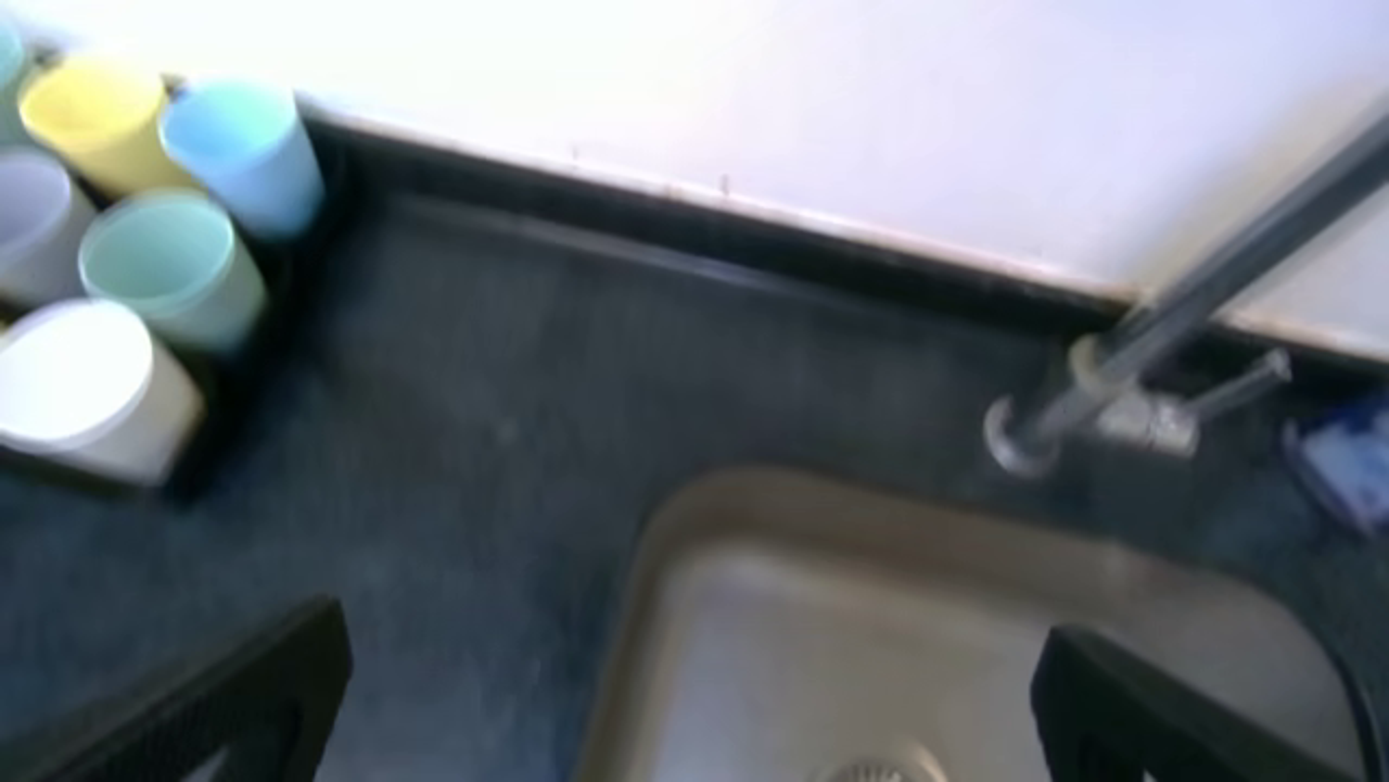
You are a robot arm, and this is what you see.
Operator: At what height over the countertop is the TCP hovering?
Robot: about 12.0 inches
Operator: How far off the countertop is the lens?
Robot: about 16.1 inches
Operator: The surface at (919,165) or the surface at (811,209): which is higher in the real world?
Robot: the surface at (919,165)
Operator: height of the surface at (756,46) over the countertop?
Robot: about 6.3 inches
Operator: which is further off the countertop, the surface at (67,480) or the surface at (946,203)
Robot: the surface at (946,203)
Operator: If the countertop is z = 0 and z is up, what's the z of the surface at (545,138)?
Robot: about 2.6 inches
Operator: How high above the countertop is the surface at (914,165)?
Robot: about 4.2 inches
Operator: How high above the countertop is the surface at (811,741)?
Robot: about 0.0 inches
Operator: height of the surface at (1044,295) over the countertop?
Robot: about 1.6 inches
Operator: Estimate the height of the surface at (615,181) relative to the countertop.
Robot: about 1.8 inches
